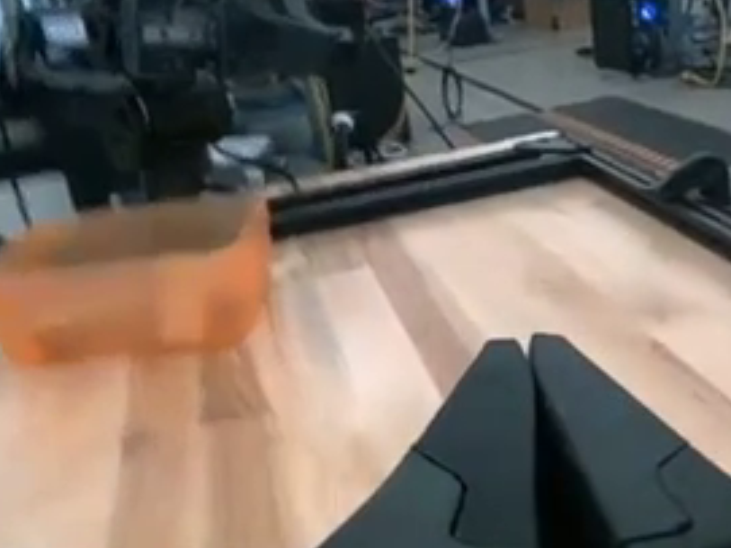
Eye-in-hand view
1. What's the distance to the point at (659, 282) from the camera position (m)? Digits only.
0.568
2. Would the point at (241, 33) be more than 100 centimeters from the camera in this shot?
No
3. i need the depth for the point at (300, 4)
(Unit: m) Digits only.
0.593
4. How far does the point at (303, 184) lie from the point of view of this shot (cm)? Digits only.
85.7
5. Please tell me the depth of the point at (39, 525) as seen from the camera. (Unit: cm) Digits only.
43.6
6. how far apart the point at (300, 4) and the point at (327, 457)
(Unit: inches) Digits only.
12.4
